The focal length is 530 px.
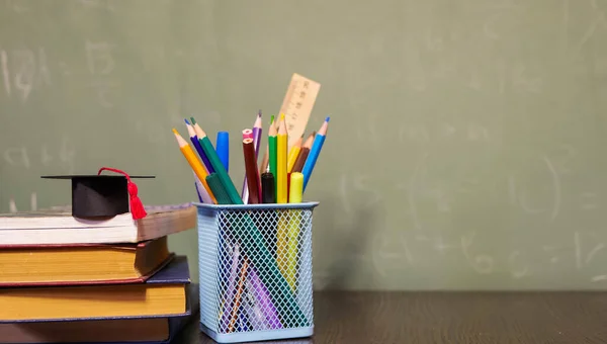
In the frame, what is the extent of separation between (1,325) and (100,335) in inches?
3.7

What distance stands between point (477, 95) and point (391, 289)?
0.31 m

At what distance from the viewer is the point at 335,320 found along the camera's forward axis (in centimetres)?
60

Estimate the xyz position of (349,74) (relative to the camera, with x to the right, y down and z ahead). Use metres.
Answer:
(0.07, -0.14, 0.77)

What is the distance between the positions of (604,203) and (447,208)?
0.23 metres

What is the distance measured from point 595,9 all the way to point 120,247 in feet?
2.37

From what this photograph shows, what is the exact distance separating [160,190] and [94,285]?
310 millimetres

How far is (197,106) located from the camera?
2.54ft

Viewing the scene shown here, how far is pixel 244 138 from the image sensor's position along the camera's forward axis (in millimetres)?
517

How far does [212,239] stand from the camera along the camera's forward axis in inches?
21.1

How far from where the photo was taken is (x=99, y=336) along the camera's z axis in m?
0.50

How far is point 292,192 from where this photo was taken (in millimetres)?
531

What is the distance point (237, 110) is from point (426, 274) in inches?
14.5

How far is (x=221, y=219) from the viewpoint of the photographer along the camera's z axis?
0.52 metres

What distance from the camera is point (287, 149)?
21.8 inches

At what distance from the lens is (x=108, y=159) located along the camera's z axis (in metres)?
0.77

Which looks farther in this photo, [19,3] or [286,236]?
[19,3]

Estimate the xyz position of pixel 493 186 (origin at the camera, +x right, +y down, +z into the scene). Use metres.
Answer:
(0.28, 0.02, 0.77)

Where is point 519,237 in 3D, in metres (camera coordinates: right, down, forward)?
(0.32, 0.10, 0.77)

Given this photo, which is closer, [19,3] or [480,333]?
[480,333]
